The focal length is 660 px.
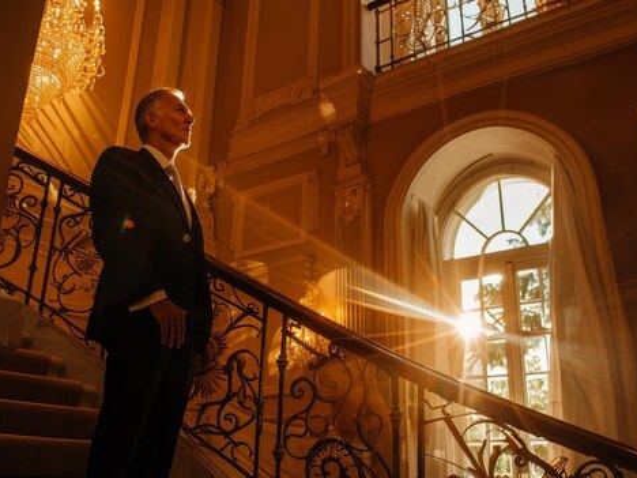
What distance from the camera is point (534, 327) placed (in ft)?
17.1

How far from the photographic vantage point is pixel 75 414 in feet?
8.67

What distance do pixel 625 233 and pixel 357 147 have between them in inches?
96.0

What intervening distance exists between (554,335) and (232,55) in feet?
16.4

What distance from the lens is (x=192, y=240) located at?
6.39ft

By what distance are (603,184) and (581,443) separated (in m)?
3.23

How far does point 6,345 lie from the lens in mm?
1221

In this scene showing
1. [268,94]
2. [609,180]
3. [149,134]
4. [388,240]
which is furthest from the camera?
[268,94]

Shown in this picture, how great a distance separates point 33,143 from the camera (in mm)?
6017

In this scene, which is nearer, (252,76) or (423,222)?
(423,222)

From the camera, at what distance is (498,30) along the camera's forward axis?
5.44m

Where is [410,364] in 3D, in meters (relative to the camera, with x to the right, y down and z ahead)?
(0.32, 0.43, 2.27)

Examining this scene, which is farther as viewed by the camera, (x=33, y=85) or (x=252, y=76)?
(x=252, y=76)

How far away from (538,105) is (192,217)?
392 centimetres

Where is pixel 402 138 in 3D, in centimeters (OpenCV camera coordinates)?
(75, -90, 585)

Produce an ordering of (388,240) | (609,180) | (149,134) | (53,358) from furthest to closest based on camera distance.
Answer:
(388,240) → (609,180) → (53,358) → (149,134)

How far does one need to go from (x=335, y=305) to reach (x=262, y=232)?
1.30 meters

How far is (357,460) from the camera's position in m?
2.43

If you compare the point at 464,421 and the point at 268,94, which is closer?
the point at 464,421

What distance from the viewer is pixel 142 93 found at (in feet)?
22.8

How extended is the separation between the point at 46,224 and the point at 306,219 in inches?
91.9

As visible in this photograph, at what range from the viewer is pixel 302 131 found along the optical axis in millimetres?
6464

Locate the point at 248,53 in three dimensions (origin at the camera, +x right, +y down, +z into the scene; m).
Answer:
(-0.79, -2.08, 7.44)
